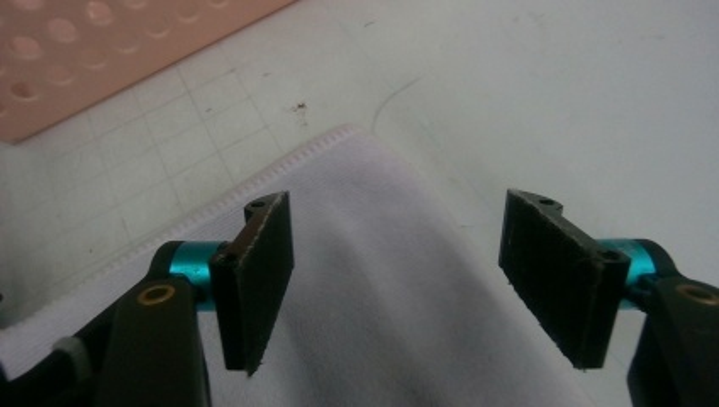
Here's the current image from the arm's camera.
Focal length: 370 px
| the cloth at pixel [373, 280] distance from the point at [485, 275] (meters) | 0.04 |
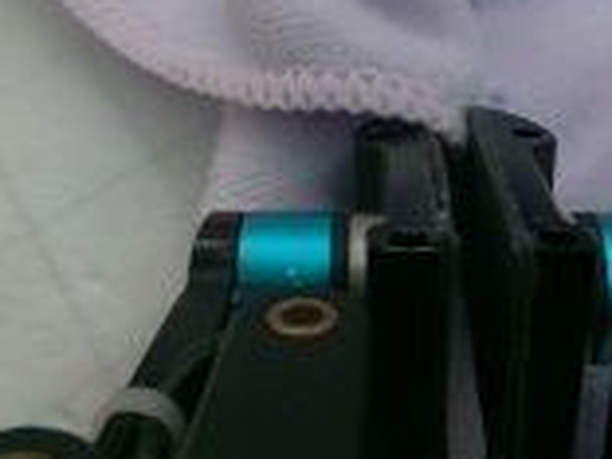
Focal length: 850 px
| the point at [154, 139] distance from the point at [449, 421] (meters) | 0.06 |
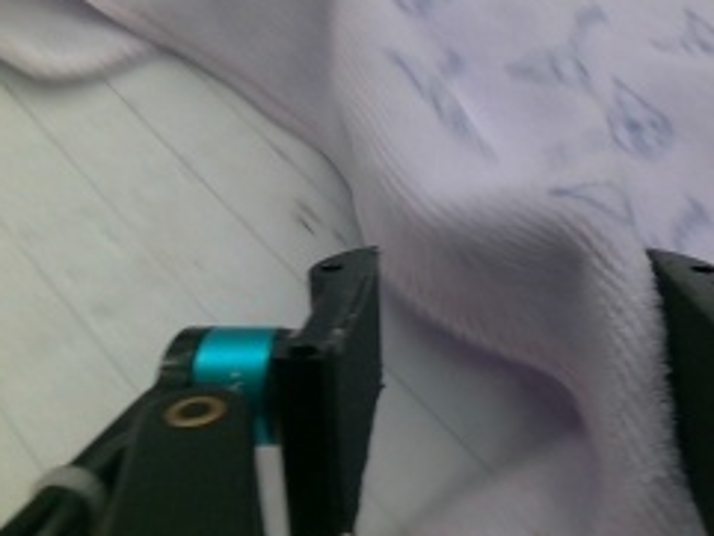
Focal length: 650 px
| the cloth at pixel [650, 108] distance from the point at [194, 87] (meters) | 0.13 |
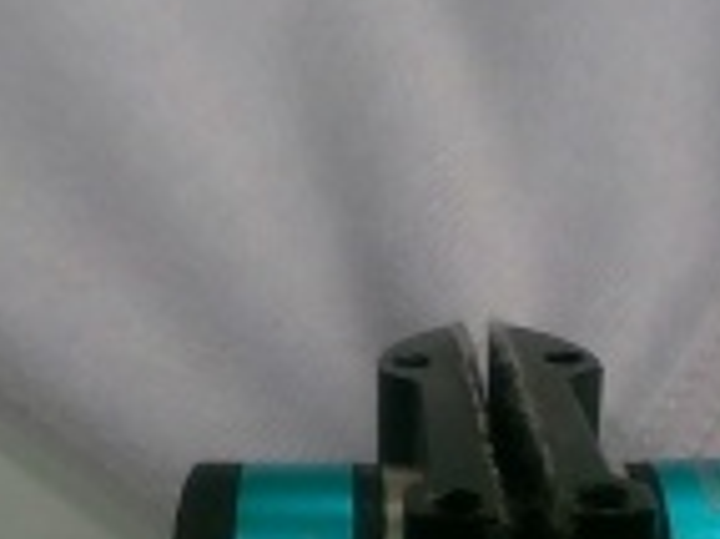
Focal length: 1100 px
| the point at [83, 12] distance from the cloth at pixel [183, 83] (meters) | 0.02 |
